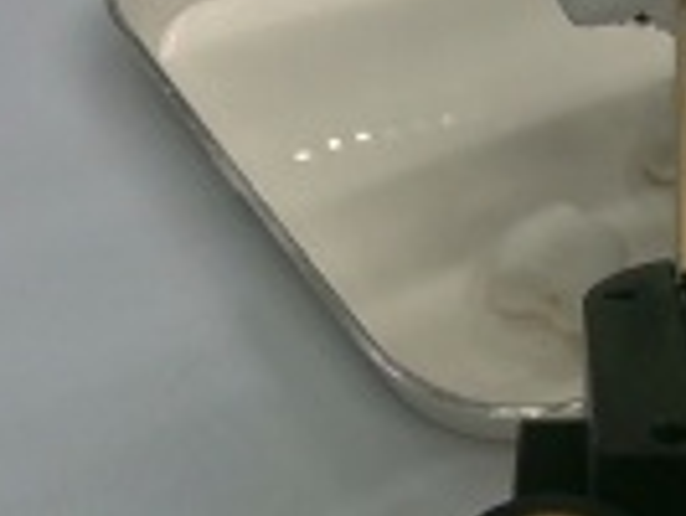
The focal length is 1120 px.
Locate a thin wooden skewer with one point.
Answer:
(683, 141)

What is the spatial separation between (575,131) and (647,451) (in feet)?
0.590

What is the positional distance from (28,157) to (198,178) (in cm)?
3.3

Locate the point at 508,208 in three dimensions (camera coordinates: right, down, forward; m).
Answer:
(0.035, -0.010, 0.231)

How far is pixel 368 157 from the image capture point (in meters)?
0.240

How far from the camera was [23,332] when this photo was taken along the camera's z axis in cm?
21.1

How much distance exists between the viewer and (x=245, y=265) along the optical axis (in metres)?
0.222

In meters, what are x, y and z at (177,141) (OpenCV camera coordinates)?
(-0.032, -0.023, 0.244)

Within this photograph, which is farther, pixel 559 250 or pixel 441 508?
pixel 559 250

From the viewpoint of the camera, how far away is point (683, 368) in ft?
0.284

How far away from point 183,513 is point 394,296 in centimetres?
5.6

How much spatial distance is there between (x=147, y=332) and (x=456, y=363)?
5.5 centimetres

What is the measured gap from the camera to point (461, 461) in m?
0.193

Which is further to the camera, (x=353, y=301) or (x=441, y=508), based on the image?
(x=353, y=301)

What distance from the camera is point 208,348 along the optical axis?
20.9 centimetres

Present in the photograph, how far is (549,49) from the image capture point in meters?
0.267

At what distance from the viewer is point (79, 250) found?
22.4 centimetres
